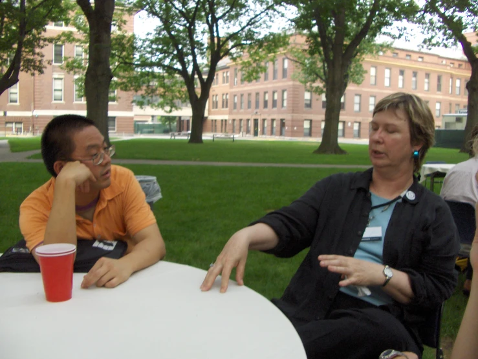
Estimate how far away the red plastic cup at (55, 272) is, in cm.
159.5
